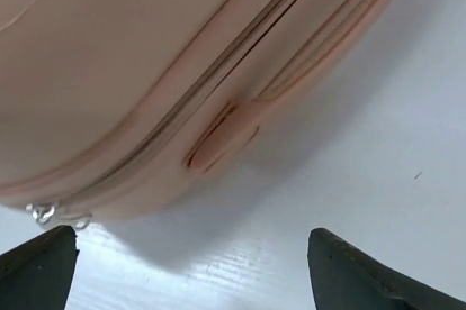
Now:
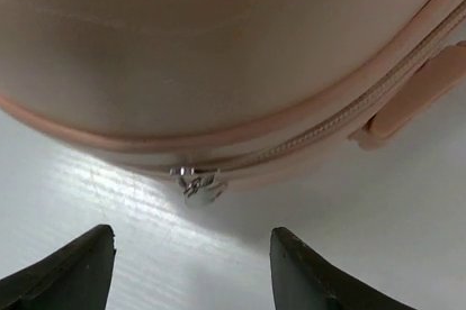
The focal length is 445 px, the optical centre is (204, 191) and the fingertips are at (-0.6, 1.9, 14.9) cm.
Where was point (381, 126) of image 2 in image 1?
[197, 163]
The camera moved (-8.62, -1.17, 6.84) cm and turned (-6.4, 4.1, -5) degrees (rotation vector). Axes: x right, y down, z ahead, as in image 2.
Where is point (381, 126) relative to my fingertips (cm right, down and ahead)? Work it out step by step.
Match in image 1: (197, 163)
Lens distortion: small
Without the rotation = (197, 163) rotated by (6.4, -4.1, 5) degrees = (169, 110)
Disparity in x = 169 - 381 = -212 px
Pixels from centre = 169 - 204 = -35 px
Depth = (focal length * move right - pixels from centre * move ahead) / disparity = (445 * (-8.62) - (-35) * 6.84) / (-212) = (-3835.9 - (-239.4)) / (-212) = -3596.5 / (-212) = 17.0 cm
Right of the camera = (x - centre x) * depth / focal length = (381 - 204) * 17.0 / 445 = 6.8 cm
Down from the camera = (y - centre y) * depth / focal length = (126 - 191) * 17.0 / 445 = -2.5 cm
Offset = (right, down, depth) - fingertips = (6.8, -2.5, 17.0) - (-0.6, 1.9, 14.9) = (7.4, -4.4, 2.1) cm
Is that point where the fingertips would close? no
